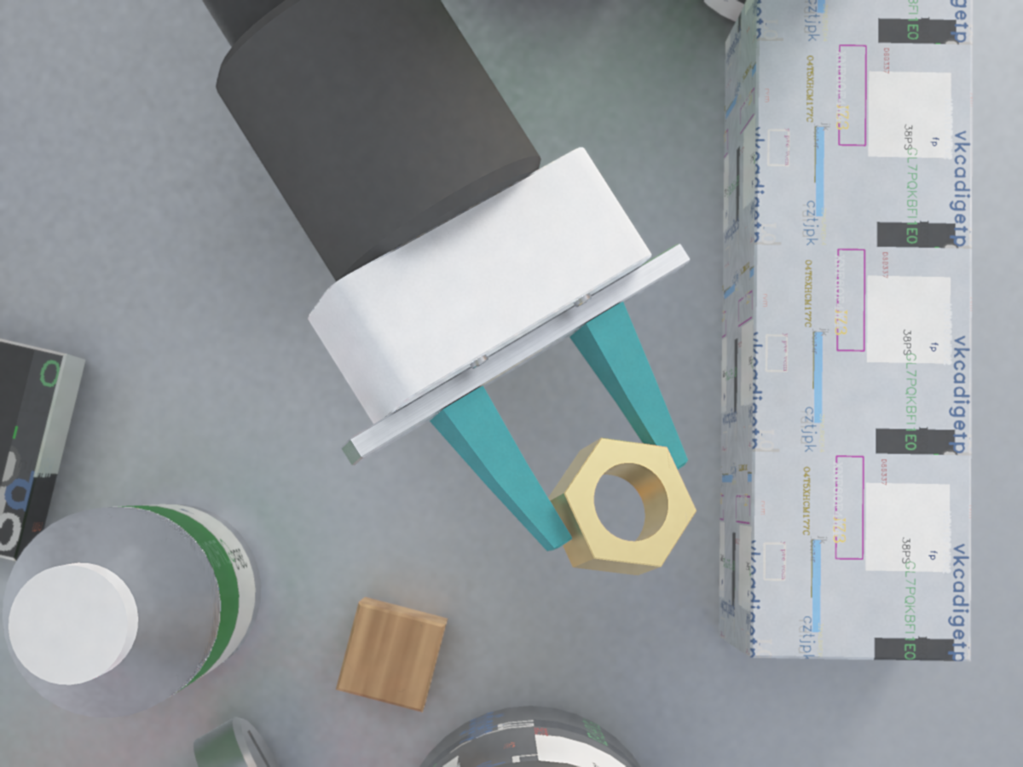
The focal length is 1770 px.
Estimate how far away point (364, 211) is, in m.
0.444
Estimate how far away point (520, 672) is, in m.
0.590
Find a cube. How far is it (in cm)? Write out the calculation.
Position in the image: (391, 654)
Edge pixels: (379, 701), (403, 607)
Size in the image = sqrt((403 - 379)**2 + (701 - 607)**2) = 97 px
Physical size ~ 3.1 cm
Depth = focal length * physical size / size in the image = 1770 * 3.1 / 97 = 56.6 cm
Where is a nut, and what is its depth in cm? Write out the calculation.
Position in the image: (654, 492)
Edge pixels: (591, 444), (648, 570)
Size in the image = sqrt((648 - 591)**2 + (570 - 444)**2) = 138 px
Physical size ~ 3.6 cm
Depth = focal length * physical size / size in the image = 1770 * 3.6 / 138 = 46.2 cm
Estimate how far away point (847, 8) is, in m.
0.527
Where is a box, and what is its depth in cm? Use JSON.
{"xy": [847, 331], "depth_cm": 52.1}
